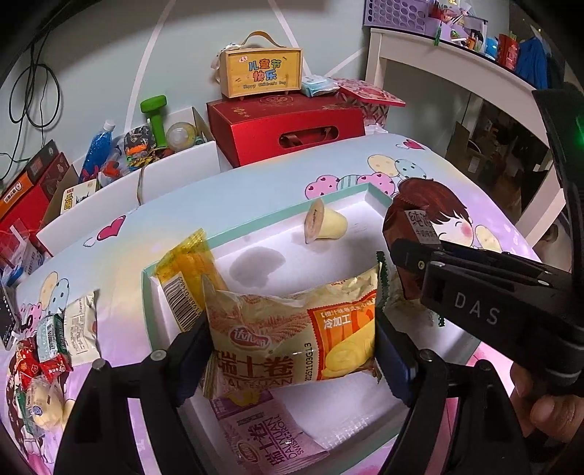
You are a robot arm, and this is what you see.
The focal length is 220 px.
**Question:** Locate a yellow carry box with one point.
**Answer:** (x=263, y=71)

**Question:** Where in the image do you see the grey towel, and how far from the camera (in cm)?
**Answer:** not in view

